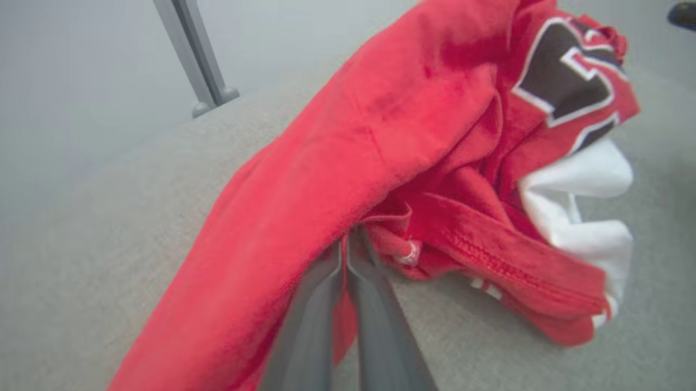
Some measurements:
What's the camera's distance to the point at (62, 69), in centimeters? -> 36.0 centimeters
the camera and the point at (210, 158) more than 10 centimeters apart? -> yes
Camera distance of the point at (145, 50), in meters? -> 0.429 meters
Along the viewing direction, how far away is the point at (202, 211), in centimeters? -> 20.6 centimeters
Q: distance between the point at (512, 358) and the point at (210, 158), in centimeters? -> 28.0 centimeters
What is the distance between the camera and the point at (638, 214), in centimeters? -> 20.8 centimeters
